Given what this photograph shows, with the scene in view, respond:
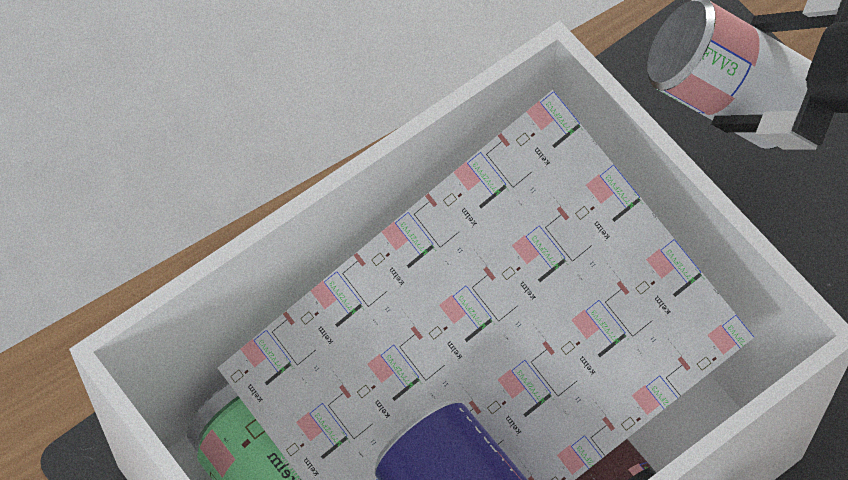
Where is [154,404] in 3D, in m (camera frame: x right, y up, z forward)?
(-0.187, -0.114, 1.369)

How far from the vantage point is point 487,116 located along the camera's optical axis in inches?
53.83

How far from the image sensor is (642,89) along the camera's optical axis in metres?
1.583

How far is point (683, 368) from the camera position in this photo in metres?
1.285

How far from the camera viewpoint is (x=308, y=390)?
133.6cm

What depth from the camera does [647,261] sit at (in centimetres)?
129.2

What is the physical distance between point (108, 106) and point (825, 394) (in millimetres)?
1421

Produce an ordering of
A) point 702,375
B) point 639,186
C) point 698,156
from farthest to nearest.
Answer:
1. point 698,156
2. point 639,186
3. point 702,375

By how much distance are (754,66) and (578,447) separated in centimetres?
31.8

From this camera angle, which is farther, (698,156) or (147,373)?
(698,156)

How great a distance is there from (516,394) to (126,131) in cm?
131.1

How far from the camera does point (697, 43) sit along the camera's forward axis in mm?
1405

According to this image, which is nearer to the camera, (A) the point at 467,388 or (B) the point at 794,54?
(A) the point at 467,388

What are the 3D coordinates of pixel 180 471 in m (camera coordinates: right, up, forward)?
(-0.149, -0.142, 1.208)

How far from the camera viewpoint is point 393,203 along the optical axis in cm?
137.5

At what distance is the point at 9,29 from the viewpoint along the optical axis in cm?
258.6

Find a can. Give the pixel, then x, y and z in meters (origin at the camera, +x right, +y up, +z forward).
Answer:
(725, 66), at (0.215, 0.124, 1.409)

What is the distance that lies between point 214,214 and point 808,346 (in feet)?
4.210
